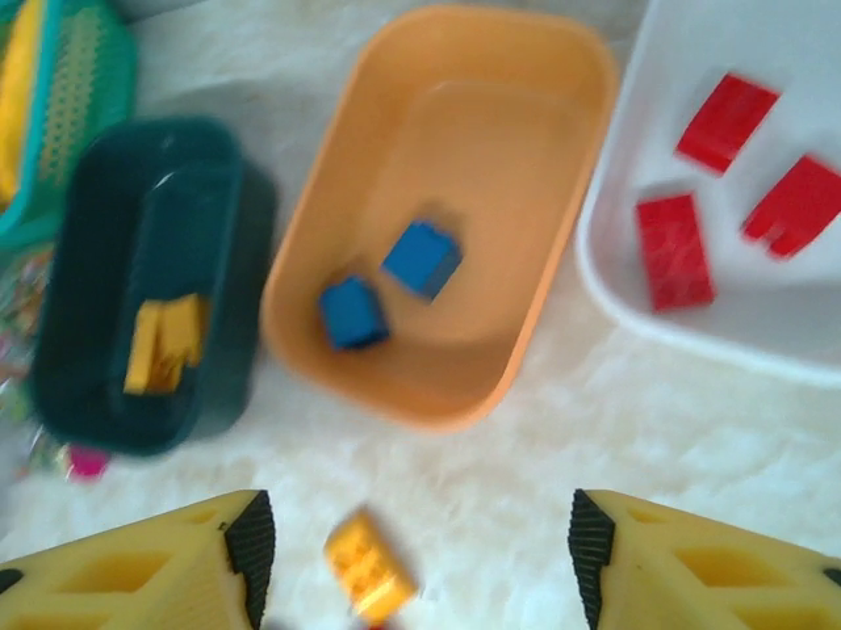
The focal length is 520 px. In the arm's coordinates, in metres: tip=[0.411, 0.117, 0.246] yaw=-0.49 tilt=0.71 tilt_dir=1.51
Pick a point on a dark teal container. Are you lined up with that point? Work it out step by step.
Dark teal container: at (92, 251)
Going straight down, the gripper lands at: (554, 445)
Error right in the picture ≈ -0.350 m
Error up in the picture ≈ 0.150 m
Picture right, in the arm's axes = (cos(yaw), sin(yaw)) = (cos(-0.49), sin(-0.49)) = (0.882, -0.471)
Picture up, in the arm's axes = (-sin(yaw), cos(yaw)) = (0.471, 0.882)
Move = error right × picture right + error up × picture up = -0.350 × (0.882, -0.471) + 0.150 × (0.471, 0.882) = (-0.238, 0.297) m
Target = tip + move = (0.411, 0.117) + (-0.238, 0.297) = (0.173, 0.414) m
Distance to move = √((-0.238)² + 0.297²) = 0.381 m
Lined up (within 0.02 m)? 0.381 ≥ 0.02, so no
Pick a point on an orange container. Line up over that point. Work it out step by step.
Orange container: at (513, 118)
Going straight down, the gripper lands at: (554, 445)
Error right in the picture ≈ -0.016 m
Error up in the picture ≈ 0.218 m
Picture right, in the arm's axes = (cos(yaw), sin(yaw)) = (cos(-0.49), sin(-0.49)) = (0.882, -0.471)
Picture up, in the arm's axes = (-sin(yaw), cos(yaw)) = (0.471, 0.882)
Move = error right × picture right + error up × picture up = -0.016 × (0.882, -0.471) + 0.218 × (0.471, 0.882) = (0.089, 0.200) m
Target = tip + move = (0.411, 0.117) + (0.089, 0.200) = (0.500, 0.317) m
Distance to move = √(0.089² + 0.200²) = 0.219 m
Lined up before the move (within 0.02 m)? 0.219 ≥ 0.02, so no
